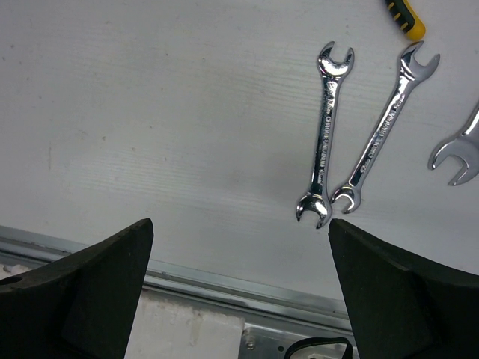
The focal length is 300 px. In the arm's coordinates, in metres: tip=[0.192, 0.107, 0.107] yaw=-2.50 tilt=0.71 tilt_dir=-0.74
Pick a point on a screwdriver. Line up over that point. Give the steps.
Screwdriver: pixel (403, 14)
Where the gripper would land: (261, 187)
Gap right in the picture ≈ 0.107 m
Gap up in the picture ≈ 0.137 m
Picture right, in the arm's axes = (cos(yaw), sin(yaw)) = (cos(-2.50), sin(-2.50)) = (-0.801, -0.598)
Picture up, in the arm's axes = (-sin(yaw), cos(yaw)) = (0.598, -0.801)
Move = gap right × picture right + gap up × picture up = 0.107 × (-0.801, -0.598) + 0.137 × (0.598, -0.801) = (-0.004, -0.174) m
Goal = tip + move = (0.192, 0.107) + (-0.004, -0.174) = (0.188, -0.067) m
Distance to move = √((-0.004)² + (-0.174)²) = 0.174 m
Lined up to begin with (within 0.02 m)? 0.174 ≥ 0.02, so no
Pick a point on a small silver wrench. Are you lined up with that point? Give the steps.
Small silver wrench: pixel (461, 146)
Where the gripper would land: (261, 187)
Gap right in the picture ≈ 0.165 m
Gap up in the picture ≈ 0.038 m
Picture right, in the arm's axes = (cos(yaw), sin(yaw)) = (cos(-2.50), sin(-2.50)) = (-0.801, -0.598)
Picture up, in the arm's axes = (-sin(yaw), cos(yaw)) = (0.598, -0.801)
Move = gap right × picture right + gap up × picture up = 0.165 × (-0.801, -0.598) + 0.038 × (0.598, -0.801) = (-0.109, -0.129) m
Goal = tip + move = (0.192, 0.107) + (-0.109, -0.129) = (0.083, -0.022) m
Distance to move = √((-0.109)² + (-0.129)²) = 0.169 m
Lined up (within 0.02 m)? 0.169 ≥ 0.02, so no
